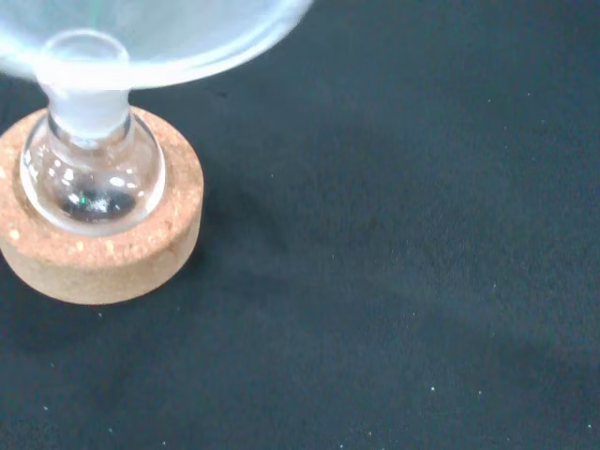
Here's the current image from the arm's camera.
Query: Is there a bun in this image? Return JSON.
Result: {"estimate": false}
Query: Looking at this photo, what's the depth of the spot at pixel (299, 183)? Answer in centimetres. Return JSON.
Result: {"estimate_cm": 27.3}
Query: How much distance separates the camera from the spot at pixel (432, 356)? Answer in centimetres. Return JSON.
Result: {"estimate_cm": 23.8}
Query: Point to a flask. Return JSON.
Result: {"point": [92, 173]}
